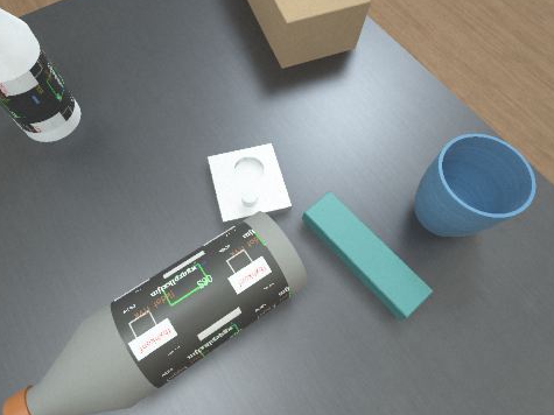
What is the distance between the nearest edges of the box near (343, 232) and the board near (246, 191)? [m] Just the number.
0.012

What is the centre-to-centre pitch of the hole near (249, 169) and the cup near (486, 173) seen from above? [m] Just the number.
0.171

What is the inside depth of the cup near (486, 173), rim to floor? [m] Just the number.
0.067

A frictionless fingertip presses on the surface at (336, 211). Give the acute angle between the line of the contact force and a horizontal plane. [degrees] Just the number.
90

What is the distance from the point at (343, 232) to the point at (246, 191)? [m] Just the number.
0.085

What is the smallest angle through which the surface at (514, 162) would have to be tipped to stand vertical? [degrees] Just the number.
1

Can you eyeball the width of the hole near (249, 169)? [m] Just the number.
0.027

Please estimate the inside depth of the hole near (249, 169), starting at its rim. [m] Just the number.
0.007

